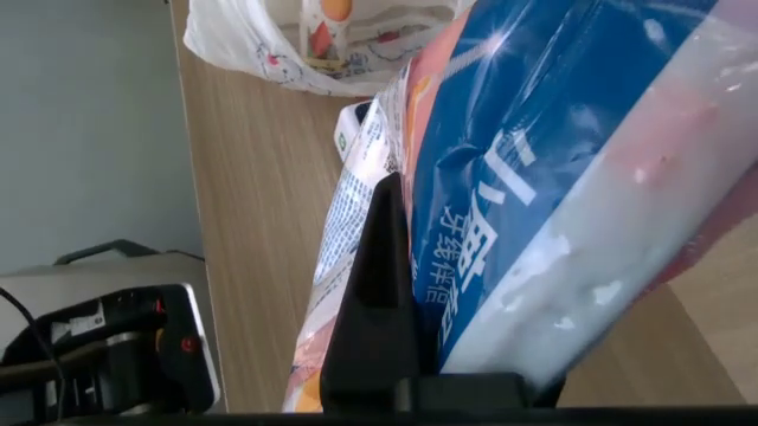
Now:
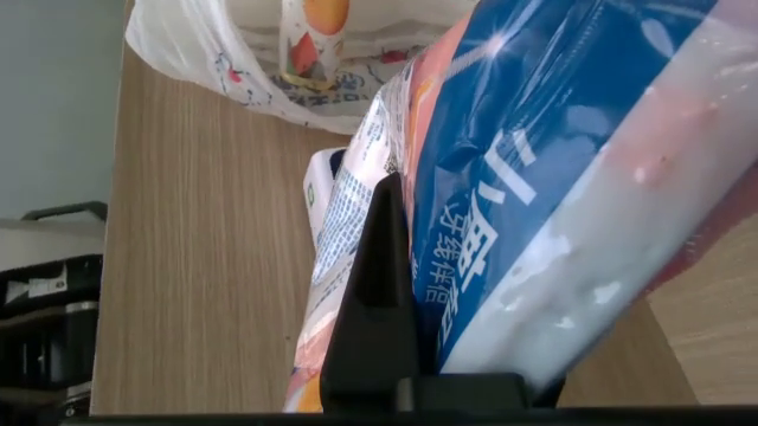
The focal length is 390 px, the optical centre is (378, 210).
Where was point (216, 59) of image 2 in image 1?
[256, 49]
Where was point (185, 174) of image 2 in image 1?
[243, 140]
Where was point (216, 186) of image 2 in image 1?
[268, 146]
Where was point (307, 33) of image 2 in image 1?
[323, 22]
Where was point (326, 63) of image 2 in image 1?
[338, 45]
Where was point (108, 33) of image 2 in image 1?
[117, 58]
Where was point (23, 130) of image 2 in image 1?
[55, 153]
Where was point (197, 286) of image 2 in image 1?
[268, 217]
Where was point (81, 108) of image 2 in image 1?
[103, 127]
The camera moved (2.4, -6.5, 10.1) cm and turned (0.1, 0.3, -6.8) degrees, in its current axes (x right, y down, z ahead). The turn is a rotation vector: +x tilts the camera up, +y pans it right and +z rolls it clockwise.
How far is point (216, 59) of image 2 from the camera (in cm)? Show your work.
Match in image 1: (256, 49)
Lens distortion: small
Without the rotation = (256, 49) rotated by (-0.1, -0.3, 6.8) degrees = (274, 36)
Disparity in x = 274 - 216 = 58 px
Pixels from centre = 274 - 378 = -104 px
Depth = (focal length * move right - pixels from centre * move ahead) / disparity = (390 * 2.4 - (-104) * 10.1) / 58 = (936 - (-1050.4)) / 58 = 1986.4 / 58 = 34.2 cm
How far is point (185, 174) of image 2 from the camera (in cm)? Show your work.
Match in image 1: (243, 140)
Lens distortion: small
Without the rotation = (243, 140) rotated by (-0.1, -0.3, 6.8) degrees = (250, 125)
Disparity in x = 250 - 185 = 65 px
Pixels from centre = 250 - 378 = -128 px
Depth = (focal length * move right - pixels from centre * move ahead) / disparity = (390 * 2.4 - (-128) * 10.1) / 65 = (936 - (-1292.8)) / 65 = 2228.8 / 65 = 34.3 cm
